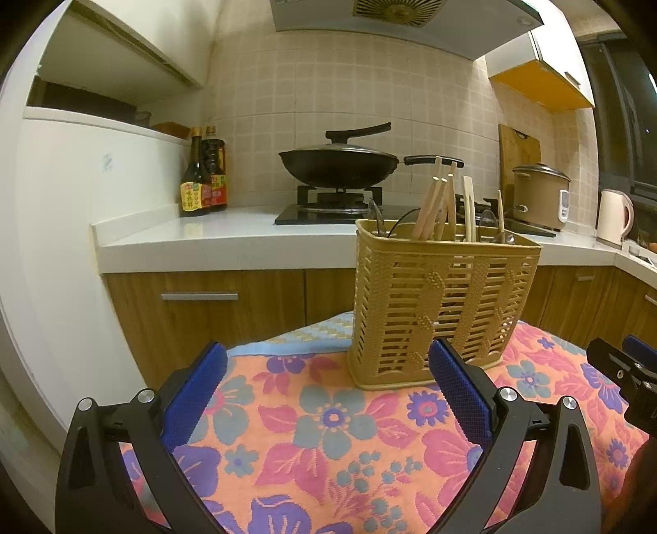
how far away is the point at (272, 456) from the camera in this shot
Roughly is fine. 6 inches
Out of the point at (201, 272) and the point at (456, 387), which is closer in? the point at (456, 387)
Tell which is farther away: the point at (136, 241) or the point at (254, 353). the point at (136, 241)
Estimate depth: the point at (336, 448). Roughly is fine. 6 inches
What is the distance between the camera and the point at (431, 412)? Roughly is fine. 7 inches
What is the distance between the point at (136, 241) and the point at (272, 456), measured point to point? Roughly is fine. 15 inches
